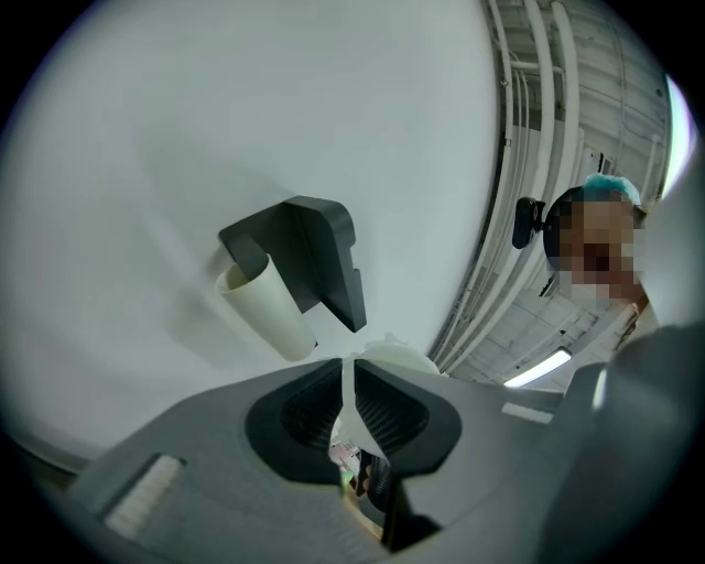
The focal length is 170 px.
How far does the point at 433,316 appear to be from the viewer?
126.0cm

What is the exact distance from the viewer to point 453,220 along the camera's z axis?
63.7 centimetres

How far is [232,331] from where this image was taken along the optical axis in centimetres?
21.2

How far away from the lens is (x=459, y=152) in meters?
0.440

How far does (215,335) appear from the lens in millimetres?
194

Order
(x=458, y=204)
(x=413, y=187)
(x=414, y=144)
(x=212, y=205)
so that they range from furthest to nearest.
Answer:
(x=458, y=204)
(x=413, y=187)
(x=414, y=144)
(x=212, y=205)

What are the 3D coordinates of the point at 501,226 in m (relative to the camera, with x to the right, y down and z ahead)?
(1.369, -0.498, 1.176)

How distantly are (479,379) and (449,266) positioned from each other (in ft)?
12.017

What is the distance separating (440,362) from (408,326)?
10.339 ft

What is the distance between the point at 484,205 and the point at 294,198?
1.469m

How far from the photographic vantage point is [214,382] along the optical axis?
21.7cm

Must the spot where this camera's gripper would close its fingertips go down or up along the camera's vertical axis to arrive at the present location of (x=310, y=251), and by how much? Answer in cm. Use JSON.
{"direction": "up", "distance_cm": 9.5}

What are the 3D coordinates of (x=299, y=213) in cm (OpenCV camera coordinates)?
(-6.1, -7.8, 18.0)

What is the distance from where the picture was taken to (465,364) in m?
2.944

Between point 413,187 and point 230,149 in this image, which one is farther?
point 413,187

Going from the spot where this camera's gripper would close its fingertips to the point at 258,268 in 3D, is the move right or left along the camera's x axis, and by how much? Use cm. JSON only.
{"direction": "left", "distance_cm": 7.9}

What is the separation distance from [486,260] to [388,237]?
68.28 inches

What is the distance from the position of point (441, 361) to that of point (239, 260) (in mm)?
3920

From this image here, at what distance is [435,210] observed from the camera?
1.576 feet

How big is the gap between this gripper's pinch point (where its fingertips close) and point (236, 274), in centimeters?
12.0

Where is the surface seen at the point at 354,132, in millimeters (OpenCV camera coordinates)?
(4, -220, 199)

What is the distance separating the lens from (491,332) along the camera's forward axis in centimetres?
209.5

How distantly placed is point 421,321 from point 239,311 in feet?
3.525

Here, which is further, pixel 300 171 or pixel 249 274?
pixel 300 171

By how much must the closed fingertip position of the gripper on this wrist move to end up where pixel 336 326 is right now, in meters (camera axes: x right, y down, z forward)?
(-0.044, 0.056, 0.278)

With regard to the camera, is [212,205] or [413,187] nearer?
[212,205]

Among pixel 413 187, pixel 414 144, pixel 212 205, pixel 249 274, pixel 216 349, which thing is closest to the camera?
pixel 249 274
